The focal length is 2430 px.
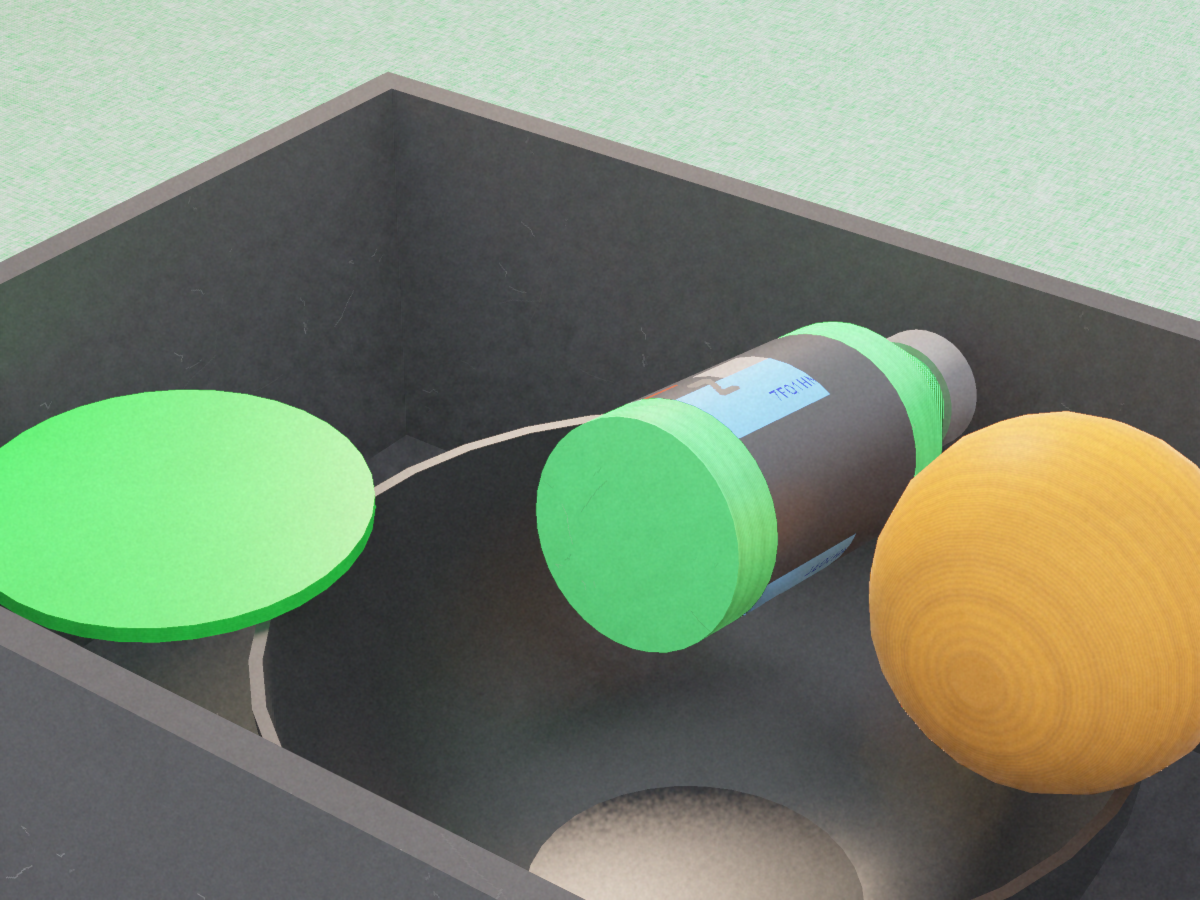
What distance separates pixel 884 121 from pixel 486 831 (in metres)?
2.30

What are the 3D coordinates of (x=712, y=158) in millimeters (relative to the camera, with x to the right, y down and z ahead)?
(126, -327, 2729)

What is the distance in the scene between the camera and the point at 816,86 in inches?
114.26

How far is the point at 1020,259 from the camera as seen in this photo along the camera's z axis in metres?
2.52

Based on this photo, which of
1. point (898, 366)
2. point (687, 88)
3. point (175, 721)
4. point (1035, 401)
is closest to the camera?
point (175, 721)

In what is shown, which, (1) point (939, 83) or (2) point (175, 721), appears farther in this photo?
(1) point (939, 83)

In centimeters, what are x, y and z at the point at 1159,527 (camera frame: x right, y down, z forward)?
(10.6, 1.5, 46.1)

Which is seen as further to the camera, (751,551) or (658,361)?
(658,361)

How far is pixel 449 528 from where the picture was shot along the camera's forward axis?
23.96 inches

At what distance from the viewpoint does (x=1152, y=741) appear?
1.531 feet

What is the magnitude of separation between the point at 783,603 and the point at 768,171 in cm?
210.7

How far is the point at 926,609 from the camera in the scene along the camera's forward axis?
0.47 m

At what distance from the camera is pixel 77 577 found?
54.9 centimetres

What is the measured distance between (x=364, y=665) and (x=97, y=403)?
0.315 feet

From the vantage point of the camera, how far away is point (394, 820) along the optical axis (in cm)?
42.8

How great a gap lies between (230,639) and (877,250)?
20.7cm

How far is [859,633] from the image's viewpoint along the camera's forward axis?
62.0 cm
